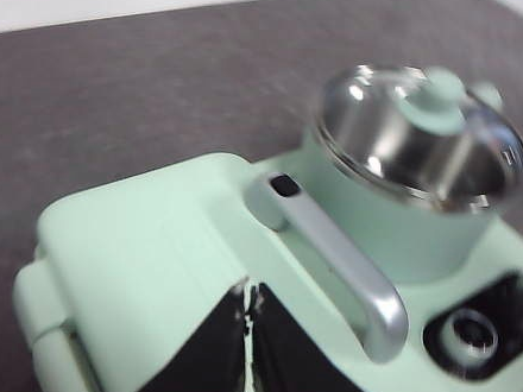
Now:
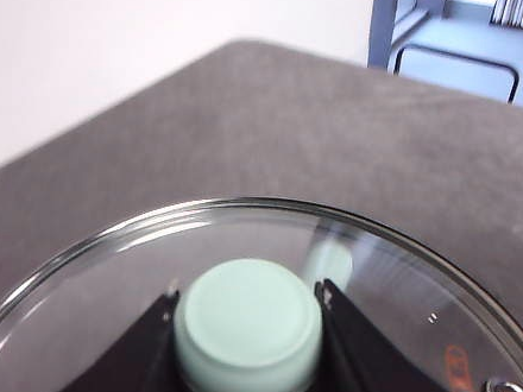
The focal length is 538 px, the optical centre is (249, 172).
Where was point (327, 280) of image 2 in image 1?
moved
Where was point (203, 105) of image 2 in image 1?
[399, 11]
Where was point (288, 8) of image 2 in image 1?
out of view
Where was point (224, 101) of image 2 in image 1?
[417, 13]
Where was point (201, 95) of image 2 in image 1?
[400, 4]
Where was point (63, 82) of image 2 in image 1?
out of view
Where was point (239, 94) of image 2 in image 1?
[431, 13]
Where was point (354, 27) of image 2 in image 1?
out of view
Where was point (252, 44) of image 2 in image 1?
out of view
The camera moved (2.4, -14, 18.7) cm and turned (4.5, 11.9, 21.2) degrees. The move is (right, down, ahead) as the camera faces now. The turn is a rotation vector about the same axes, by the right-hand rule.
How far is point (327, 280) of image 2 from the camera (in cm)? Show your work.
In image 1: it moved, so can't triangulate
Depth ≈ 11.7 cm
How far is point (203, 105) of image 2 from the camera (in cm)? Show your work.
In image 1: (399, 11)
Lens distortion: small
Without the rotation = (399, 11) rotated by (-4.5, -11.9, -21.2) degrees = (227, 37)
Parallax in y = 37 − 105 = -68 px
Pixels from centre = 37 − 172 = -135 px
Depth = (focal length × move down − pixels from centre × move ahead) / parallax = (538 × (-14) − (-135) × 18.7) / (-68) = (-7532 − (-2524.5)) / (-68) = -5007.5 / (-68) = 73.6 cm
